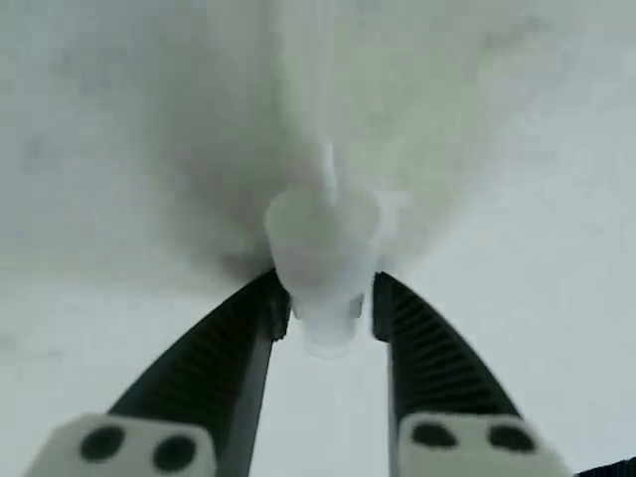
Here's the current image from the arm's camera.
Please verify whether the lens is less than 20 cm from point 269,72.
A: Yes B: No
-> A
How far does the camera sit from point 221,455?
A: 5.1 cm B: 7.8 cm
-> B
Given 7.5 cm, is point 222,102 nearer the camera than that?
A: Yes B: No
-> B
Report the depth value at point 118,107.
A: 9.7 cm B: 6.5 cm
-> A
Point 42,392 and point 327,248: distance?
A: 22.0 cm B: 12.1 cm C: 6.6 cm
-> B
